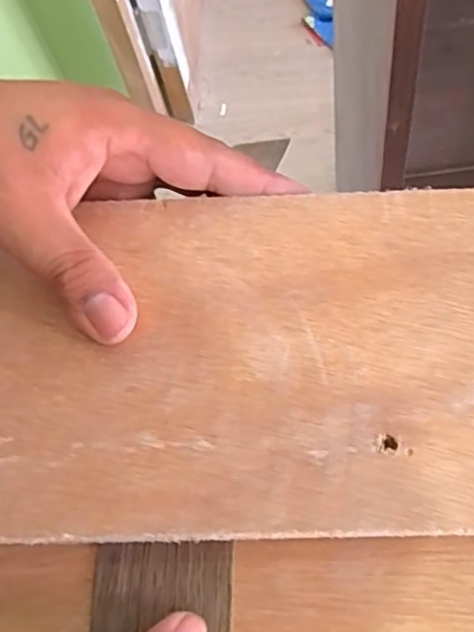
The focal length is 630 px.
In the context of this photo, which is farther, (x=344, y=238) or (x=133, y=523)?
(x=344, y=238)

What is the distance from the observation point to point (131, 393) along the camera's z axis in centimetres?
23.2

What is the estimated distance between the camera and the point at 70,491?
21.8 cm

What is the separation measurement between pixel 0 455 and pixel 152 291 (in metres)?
0.080

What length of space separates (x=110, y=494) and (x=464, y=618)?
5.02 inches

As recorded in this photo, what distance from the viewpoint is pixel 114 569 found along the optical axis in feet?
0.728

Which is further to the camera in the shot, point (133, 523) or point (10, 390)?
point (10, 390)

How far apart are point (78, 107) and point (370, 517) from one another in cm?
18.0

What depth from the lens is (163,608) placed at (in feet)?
0.697

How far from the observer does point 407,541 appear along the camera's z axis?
21.1 centimetres

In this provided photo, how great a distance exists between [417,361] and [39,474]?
5.46 inches

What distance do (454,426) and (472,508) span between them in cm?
2.8

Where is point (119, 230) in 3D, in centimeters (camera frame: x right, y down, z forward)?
(-4.6, -3.4, 26.6)

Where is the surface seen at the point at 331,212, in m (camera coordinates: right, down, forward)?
(0.039, -0.041, 0.255)

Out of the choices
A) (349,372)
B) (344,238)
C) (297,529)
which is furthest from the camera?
(344,238)

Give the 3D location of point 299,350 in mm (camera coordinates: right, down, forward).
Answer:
(23, 13, 230)

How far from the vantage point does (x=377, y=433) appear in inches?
8.30

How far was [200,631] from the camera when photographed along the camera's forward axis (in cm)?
20.4

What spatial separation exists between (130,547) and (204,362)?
0.071m

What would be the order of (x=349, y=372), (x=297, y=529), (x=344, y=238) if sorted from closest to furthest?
(x=297, y=529) < (x=349, y=372) < (x=344, y=238)

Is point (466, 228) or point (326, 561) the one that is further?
point (466, 228)

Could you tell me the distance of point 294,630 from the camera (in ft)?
0.670

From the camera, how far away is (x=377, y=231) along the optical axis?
9.77 inches
